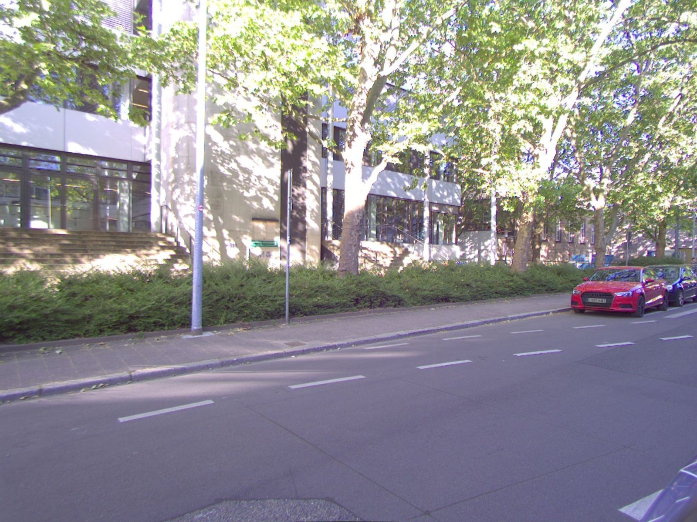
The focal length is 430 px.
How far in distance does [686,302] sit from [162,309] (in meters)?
16.9

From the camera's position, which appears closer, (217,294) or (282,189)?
(217,294)

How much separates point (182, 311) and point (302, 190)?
11743 millimetres

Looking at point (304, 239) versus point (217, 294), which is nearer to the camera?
point (217, 294)

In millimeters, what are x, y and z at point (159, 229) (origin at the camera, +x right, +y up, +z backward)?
(-7153, 1149, -16295)

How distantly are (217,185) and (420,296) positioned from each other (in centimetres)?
910

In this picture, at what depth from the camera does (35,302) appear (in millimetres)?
6863

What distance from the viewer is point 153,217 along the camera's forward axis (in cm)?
1615

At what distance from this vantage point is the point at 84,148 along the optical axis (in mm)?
17967

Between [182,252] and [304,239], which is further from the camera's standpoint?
[304,239]

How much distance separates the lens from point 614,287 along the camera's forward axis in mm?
12183

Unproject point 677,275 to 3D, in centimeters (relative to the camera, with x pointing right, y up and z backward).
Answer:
(1193, -51, -1575)

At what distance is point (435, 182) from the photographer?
3261cm

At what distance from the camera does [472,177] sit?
38277 mm

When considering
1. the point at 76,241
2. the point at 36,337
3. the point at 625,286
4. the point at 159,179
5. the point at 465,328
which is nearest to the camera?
the point at 36,337

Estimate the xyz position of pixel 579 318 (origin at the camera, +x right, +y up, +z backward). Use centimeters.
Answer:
(606, -146, -1137)

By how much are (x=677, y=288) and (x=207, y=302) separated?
15.6m

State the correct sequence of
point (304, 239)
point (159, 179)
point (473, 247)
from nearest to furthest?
point (159, 179) → point (304, 239) → point (473, 247)

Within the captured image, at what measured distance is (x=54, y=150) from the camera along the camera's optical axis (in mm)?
17502

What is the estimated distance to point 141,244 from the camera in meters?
14.8

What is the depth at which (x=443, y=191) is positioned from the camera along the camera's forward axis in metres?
33.3

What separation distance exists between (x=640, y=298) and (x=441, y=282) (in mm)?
5376

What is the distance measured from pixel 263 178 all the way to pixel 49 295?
37.9 ft
